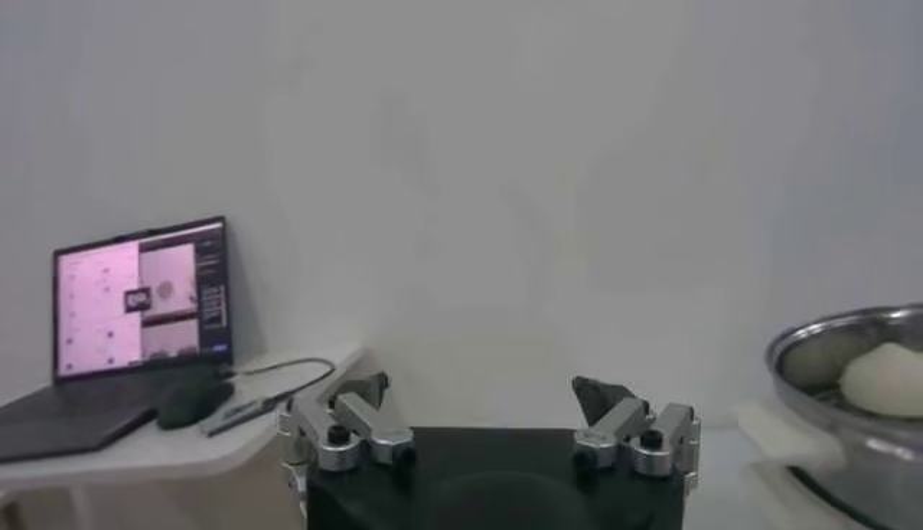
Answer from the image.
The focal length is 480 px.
the monitor_width:
23.2 centimetres
